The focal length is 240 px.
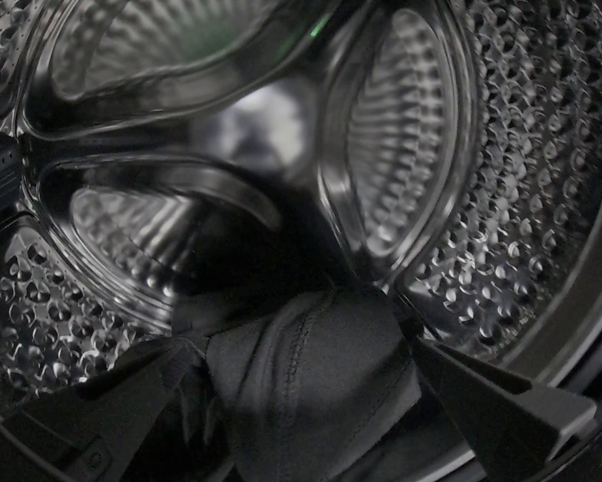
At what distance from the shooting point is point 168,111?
0.152 m

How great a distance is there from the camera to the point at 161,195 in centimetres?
19.4

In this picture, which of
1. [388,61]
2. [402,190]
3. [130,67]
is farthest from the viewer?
[402,190]

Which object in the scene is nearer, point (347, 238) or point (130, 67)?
point (130, 67)

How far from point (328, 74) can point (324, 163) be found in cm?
7.4

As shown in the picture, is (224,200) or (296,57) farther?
(224,200)

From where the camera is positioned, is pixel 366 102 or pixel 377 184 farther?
pixel 377 184

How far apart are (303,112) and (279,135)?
0.087ft

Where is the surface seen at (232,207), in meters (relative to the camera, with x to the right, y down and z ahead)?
(-0.061, -0.029, 0.202)

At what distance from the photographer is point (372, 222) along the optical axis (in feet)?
0.862

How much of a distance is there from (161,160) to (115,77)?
8.5 cm

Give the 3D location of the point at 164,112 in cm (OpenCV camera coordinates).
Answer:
(-10.8, -9.9, 15.2)

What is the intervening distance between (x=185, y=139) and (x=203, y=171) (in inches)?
1.21

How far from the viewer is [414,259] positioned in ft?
0.976

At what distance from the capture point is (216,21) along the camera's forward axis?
12.8cm

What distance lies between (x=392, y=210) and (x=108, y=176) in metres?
0.304

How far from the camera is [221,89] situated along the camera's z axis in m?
0.151

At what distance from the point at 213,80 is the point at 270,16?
6.8 cm

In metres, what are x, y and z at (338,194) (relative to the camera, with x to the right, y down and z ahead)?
(0.036, -0.043, 0.217)

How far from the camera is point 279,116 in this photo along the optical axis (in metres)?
0.170

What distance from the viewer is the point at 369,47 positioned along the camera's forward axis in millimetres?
165

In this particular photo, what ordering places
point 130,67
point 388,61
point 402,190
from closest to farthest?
point 130,67
point 388,61
point 402,190

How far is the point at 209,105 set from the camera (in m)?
0.155
